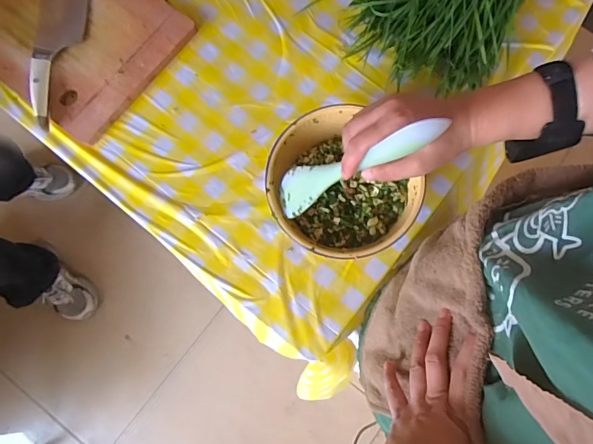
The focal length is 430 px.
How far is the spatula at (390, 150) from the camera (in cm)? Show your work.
Endpoints: (282, 212), (449, 120)
Actual size ~ 19.7 cm
Size in pixels = sqrt((449 - 282)**2 + (212 - 120)**2) = 191 px
Distance = focal length * actual size / size in pixels = 430 * 19.7 / 191 = 44.4 cm
